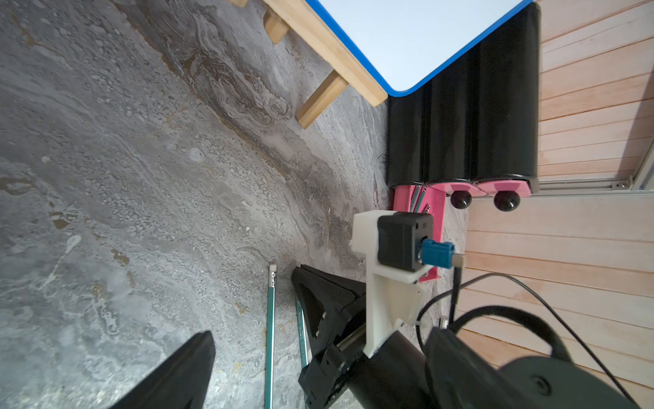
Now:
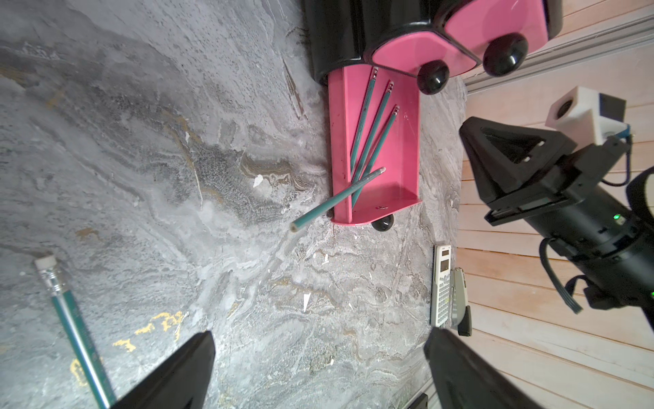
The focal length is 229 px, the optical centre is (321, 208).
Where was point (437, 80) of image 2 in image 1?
[464, 202]
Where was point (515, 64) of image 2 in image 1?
[513, 207]
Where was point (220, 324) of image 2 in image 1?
hidden
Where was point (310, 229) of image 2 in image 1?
hidden
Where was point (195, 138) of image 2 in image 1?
[332, 211]
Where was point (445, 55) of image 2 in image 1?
[471, 191]
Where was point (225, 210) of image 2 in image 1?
[335, 256]
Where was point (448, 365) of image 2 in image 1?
on the gripper
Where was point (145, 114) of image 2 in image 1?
[317, 196]
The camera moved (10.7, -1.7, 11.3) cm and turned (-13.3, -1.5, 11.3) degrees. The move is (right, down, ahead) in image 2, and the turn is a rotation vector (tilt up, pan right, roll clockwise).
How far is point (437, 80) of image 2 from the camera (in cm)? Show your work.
Match in image 1: (464, 202)
Lens distortion: small, but non-square pixels can throw off triangulation
Depth ~ 22.4 cm
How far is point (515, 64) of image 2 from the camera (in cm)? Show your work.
Match in image 1: (513, 207)
Lens distortion: small, but non-square pixels can throw off triangulation
Depth ~ 18.6 cm
